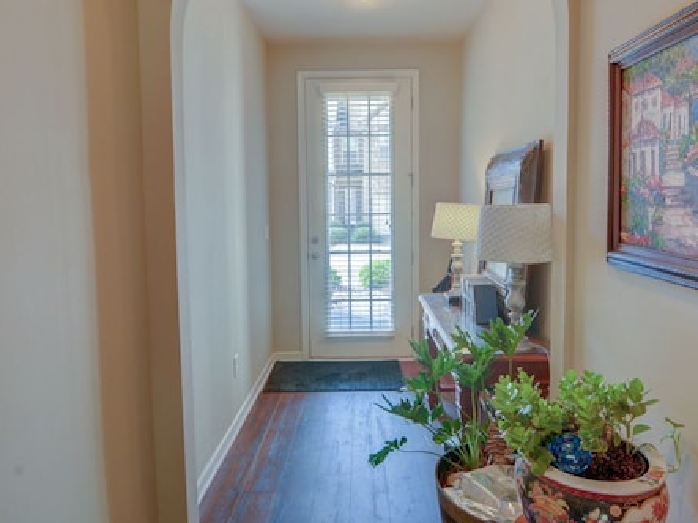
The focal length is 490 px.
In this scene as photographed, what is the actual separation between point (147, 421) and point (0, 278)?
0.86 metres

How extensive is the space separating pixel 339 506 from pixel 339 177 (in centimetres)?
243

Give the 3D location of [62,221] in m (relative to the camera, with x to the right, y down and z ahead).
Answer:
(-0.70, -0.10, 1.22)

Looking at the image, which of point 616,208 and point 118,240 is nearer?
point 616,208

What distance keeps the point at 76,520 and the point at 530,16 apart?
8.30 ft

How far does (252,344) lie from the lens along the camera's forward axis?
11.2 ft

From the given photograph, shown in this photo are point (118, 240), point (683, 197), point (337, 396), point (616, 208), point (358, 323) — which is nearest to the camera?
point (683, 197)

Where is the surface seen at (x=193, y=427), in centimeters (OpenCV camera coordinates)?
(-57, 61, 186)

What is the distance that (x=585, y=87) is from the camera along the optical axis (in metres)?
1.46

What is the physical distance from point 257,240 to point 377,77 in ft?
5.15

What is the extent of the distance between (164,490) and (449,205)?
2.07 meters

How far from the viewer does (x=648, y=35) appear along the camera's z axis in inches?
42.5

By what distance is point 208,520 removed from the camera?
214 cm

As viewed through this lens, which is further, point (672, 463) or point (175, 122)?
point (175, 122)

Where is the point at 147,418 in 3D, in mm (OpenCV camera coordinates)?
(-683, 527, 1713)

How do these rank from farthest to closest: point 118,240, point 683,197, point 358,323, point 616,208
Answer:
point 358,323
point 118,240
point 616,208
point 683,197

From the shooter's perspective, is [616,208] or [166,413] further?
[166,413]

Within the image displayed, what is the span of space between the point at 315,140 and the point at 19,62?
9.48 ft

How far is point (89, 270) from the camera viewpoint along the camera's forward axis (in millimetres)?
1339

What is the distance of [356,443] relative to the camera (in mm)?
2779

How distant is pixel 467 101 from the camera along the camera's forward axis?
3.59 metres

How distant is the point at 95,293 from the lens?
137 cm

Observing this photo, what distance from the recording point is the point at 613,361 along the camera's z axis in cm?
136
